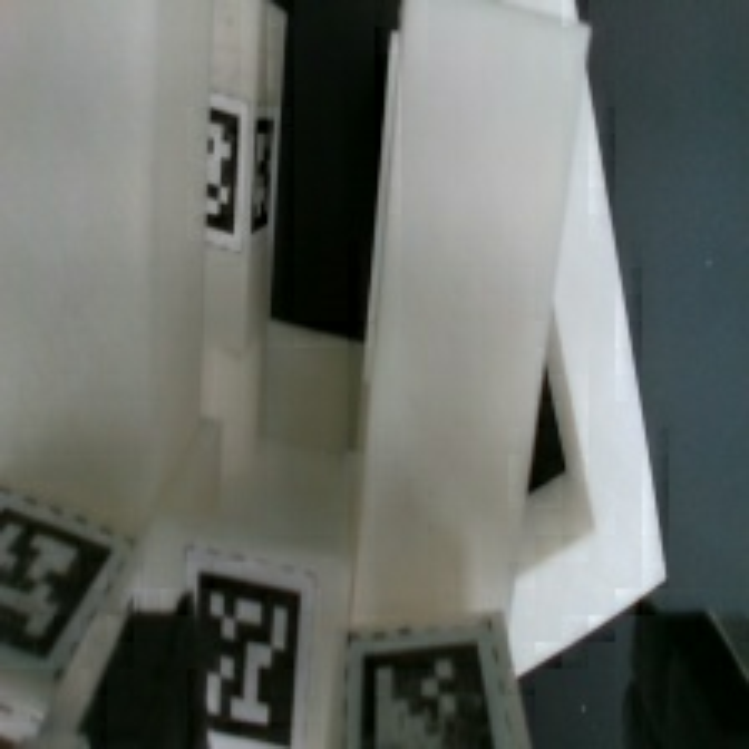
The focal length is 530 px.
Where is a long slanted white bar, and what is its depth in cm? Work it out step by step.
Location: (489, 95)
Edge pixels: (380, 309), (546, 323)
Size in the image = √((546 - 380)² + (323 - 309)²) = 167 px
Real size ≈ 2.8 cm
Distance from the camera = focal length · real size / size in the image = 530 · 2.8 / 167 = 8.9 cm
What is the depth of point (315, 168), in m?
0.184
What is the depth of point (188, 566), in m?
0.098
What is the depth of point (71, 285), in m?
0.089
